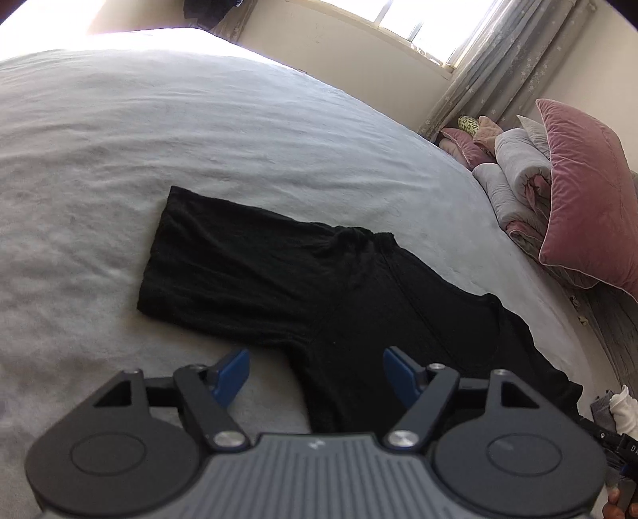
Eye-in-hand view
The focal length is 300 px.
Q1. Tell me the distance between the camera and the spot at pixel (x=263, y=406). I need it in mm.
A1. 154 mm

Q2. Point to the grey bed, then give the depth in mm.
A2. (x=199, y=132), 321 mm

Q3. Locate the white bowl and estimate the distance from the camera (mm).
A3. I can't answer that: there isn't a white bowl in the photo.

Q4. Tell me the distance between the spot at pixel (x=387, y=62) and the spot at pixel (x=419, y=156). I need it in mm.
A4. 1539 mm

